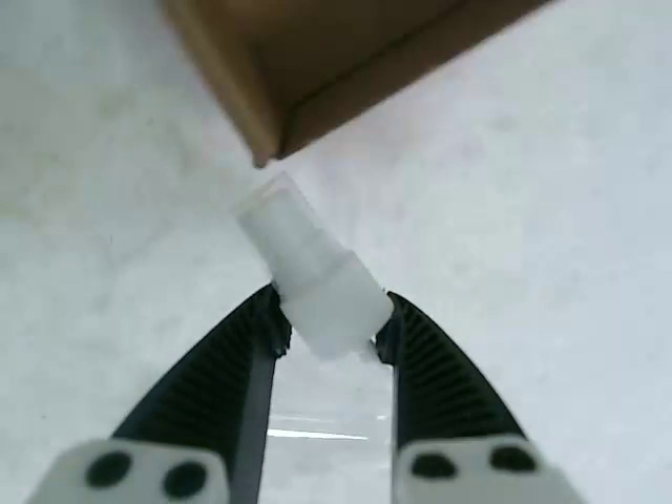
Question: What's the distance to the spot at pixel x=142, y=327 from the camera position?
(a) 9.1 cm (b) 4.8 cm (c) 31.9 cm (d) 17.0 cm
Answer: d

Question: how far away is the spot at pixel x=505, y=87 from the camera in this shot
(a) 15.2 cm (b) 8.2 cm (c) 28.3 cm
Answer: a

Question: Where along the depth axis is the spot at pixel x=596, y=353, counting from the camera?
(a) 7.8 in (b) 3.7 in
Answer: a

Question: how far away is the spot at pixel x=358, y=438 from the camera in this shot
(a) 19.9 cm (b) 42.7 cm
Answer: a

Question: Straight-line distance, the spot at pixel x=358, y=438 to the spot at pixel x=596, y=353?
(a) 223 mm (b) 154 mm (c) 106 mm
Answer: c

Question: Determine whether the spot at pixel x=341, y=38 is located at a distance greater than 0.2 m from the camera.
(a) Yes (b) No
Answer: b

